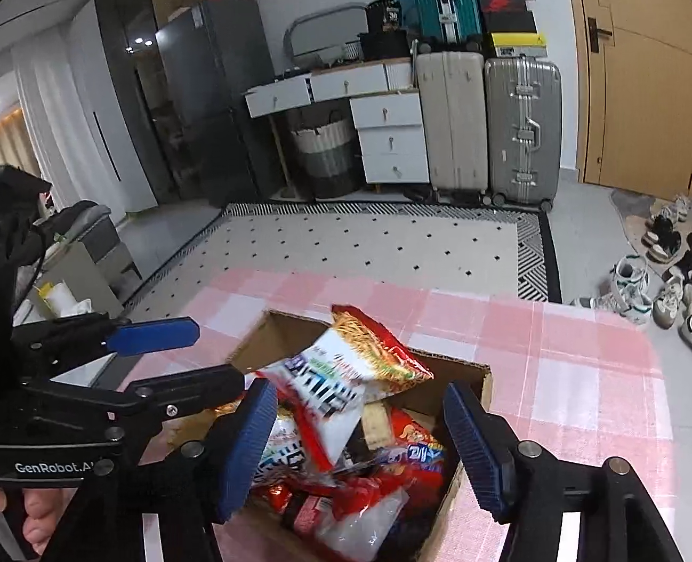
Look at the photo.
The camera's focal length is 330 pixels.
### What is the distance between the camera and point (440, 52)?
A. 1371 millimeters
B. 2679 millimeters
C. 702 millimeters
A

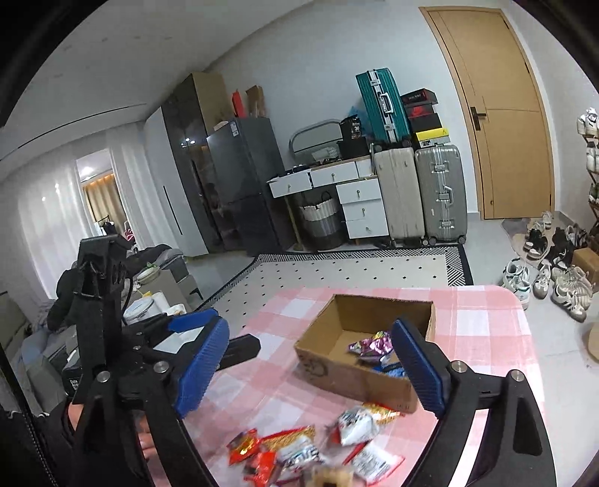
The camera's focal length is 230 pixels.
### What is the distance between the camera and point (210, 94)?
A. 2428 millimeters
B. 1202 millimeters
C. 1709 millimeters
A

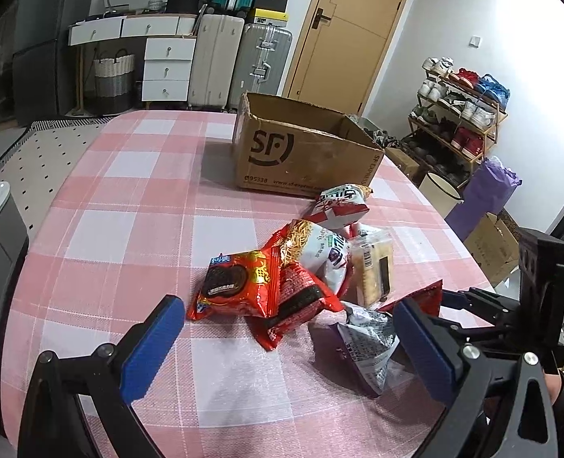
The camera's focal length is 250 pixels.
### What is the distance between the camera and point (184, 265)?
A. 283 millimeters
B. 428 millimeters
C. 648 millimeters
A

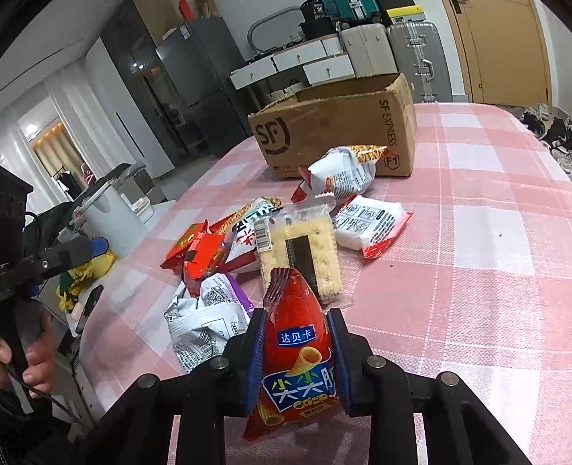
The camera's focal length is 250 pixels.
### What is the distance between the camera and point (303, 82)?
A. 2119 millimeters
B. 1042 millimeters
A

